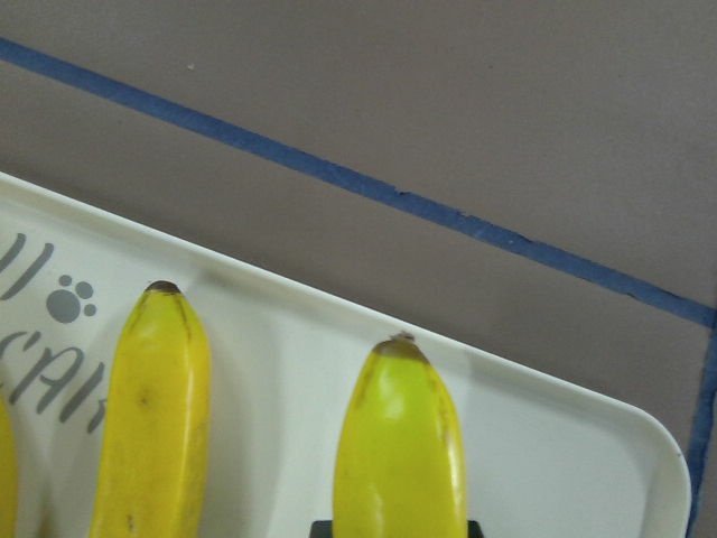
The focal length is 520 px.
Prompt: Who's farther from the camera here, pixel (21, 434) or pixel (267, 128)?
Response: pixel (267, 128)

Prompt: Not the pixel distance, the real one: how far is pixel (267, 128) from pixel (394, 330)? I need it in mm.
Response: approximately 108 millimeters

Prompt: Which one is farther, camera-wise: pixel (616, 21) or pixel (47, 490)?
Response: pixel (616, 21)

